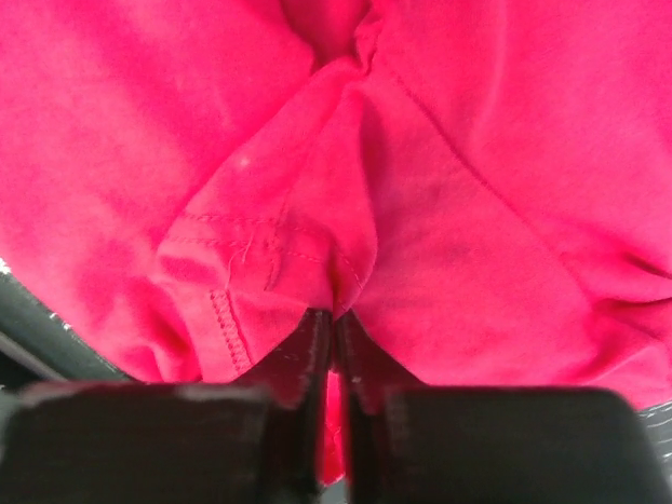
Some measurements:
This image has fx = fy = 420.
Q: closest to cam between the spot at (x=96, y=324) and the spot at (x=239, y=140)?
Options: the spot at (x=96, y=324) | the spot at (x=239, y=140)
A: the spot at (x=239, y=140)
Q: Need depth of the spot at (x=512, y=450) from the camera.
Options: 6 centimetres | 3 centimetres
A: 3 centimetres
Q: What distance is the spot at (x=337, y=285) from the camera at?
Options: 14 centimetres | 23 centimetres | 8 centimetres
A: 14 centimetres
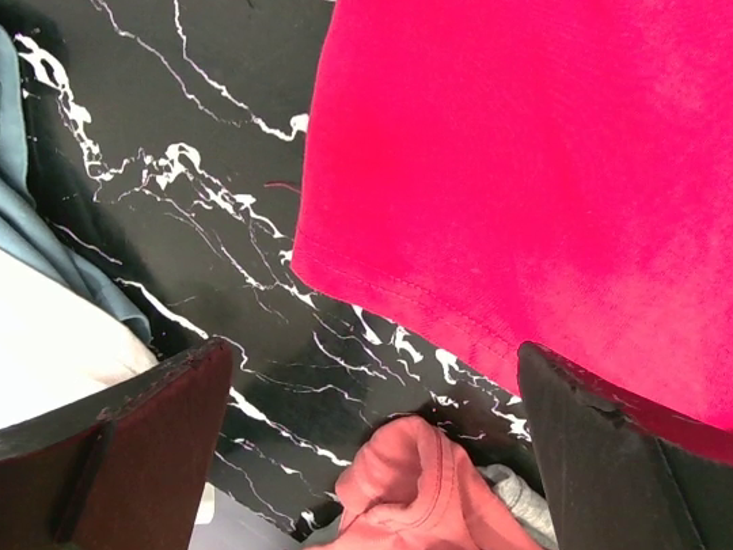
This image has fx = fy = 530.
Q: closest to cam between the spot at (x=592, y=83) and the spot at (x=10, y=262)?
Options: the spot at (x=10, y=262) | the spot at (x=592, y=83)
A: the spot at (x=592, y=83)
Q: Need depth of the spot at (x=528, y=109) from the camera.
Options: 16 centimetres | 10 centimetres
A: 16 centimetres
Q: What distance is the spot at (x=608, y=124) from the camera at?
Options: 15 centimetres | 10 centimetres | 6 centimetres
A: 15 centimetres
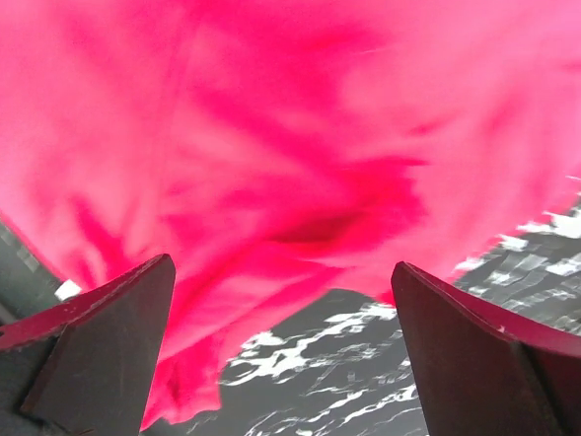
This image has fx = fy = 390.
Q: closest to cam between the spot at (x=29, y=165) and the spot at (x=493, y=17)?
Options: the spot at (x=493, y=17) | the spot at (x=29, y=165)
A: the spot at (x=29, y=165)
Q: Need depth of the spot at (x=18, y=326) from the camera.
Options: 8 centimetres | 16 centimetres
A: 8 centimetres
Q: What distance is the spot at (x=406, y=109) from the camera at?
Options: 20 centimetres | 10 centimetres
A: 20 centimetres
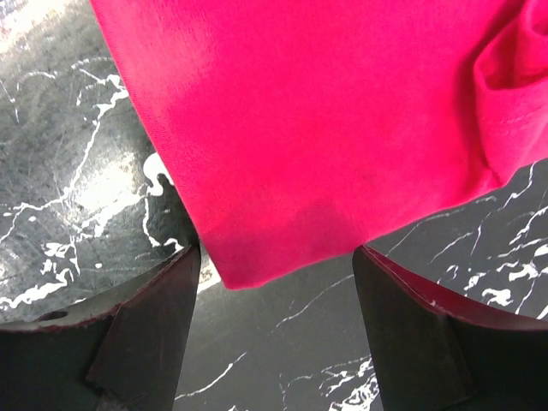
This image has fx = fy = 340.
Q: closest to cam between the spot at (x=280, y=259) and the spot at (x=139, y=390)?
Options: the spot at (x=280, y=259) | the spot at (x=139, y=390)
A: the spot at (x=139, y=390)
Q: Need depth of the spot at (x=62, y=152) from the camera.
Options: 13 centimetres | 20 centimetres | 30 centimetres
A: 13 centimetres
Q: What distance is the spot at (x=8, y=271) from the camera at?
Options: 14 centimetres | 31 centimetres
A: 14 centimetres
